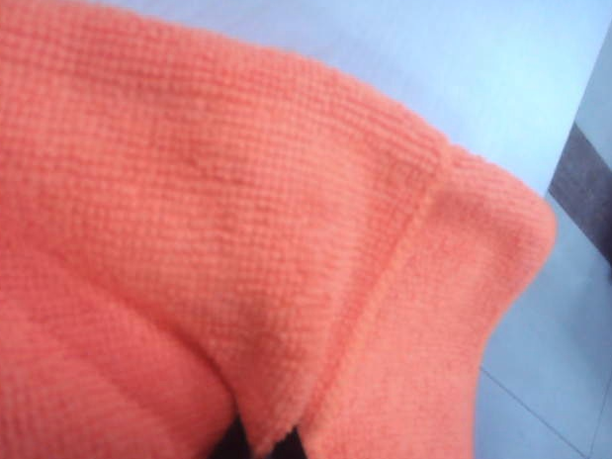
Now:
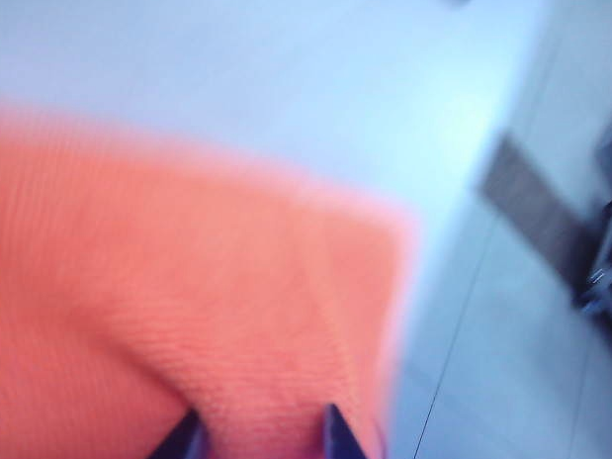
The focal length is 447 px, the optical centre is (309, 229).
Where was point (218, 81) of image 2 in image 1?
out of view
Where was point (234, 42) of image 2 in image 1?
out of view
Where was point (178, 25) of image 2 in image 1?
out of view
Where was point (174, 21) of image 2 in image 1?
out of view
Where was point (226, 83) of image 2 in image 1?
out of view
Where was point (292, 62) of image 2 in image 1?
out of view
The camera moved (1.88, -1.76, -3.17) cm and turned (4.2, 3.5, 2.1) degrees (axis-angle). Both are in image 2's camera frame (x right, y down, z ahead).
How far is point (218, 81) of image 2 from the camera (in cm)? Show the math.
In image 1: out of view, so can't triangulate
Depth by eye ≈ 15.7 cm
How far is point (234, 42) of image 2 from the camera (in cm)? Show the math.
In image 1: out of view, so can't triangulate
Depth by eye ≈ 16.3 cm
